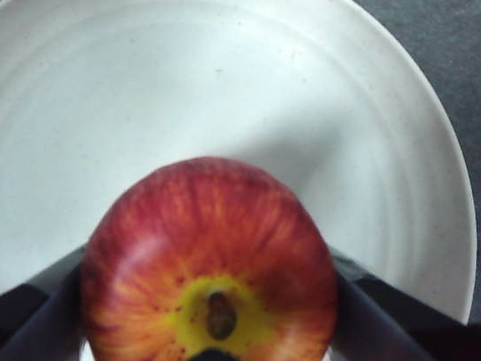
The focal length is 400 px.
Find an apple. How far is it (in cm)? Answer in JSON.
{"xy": [209, 268], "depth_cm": 8.9}
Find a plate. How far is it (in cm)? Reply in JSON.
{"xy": [92, 94], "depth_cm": 16.9}
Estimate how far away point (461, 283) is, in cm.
13.1
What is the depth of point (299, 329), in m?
0.092
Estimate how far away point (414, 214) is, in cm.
14.4
